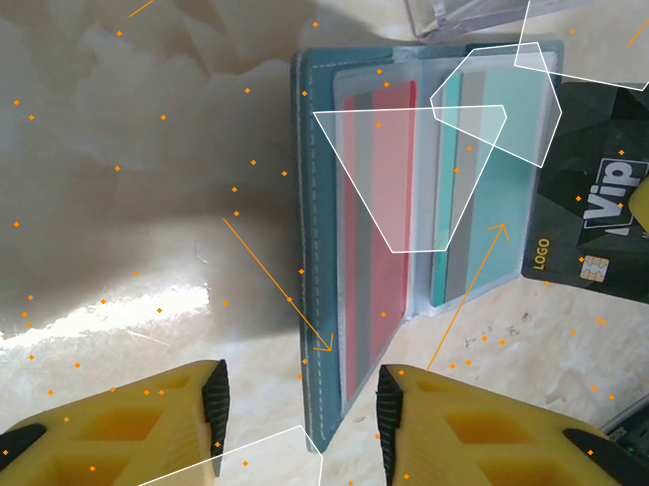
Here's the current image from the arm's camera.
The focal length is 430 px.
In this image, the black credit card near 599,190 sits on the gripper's right.
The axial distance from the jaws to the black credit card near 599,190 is 0.088 meters.
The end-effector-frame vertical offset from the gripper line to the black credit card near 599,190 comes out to 0.011 meters up.
